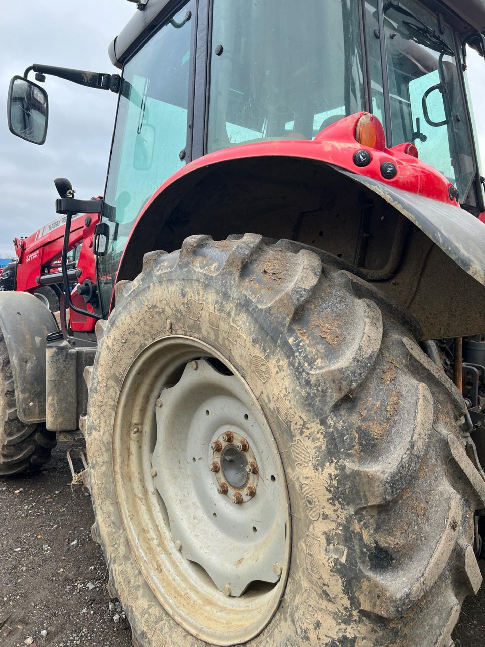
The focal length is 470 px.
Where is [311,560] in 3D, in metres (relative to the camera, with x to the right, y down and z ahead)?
(0.15, 0.52, 1.02)

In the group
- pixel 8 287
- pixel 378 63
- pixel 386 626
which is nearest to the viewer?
pixel 386 626

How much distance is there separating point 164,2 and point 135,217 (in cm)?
100

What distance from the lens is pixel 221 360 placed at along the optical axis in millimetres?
1297

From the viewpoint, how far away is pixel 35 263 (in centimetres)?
451

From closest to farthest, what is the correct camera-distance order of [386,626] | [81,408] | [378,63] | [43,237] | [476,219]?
[386,626]
[476,219]
[378,63]
[81,408]
[43,237]

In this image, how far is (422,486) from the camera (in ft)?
3.18

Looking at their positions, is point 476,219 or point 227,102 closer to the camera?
point 476,219

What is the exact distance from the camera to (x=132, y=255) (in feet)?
6.67

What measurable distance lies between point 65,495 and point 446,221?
110 inches

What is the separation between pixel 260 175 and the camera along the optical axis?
156 cm

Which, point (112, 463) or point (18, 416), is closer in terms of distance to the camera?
point (112, 463)

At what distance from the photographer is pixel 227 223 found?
185cm

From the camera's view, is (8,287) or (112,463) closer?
(112,463)

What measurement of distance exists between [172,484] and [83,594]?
75cm

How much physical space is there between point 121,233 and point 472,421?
1975mm

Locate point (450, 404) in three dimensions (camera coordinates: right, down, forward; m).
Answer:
(0.52, 0.20, 1.16)

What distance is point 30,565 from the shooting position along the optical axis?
2182mm

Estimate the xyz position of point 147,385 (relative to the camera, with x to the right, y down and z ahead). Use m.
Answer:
(-0.34, 0.22, 1.67)

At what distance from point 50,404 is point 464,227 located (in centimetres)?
219

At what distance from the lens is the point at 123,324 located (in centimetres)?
162

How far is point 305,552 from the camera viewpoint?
1.04 m

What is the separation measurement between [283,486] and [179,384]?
2.04ft
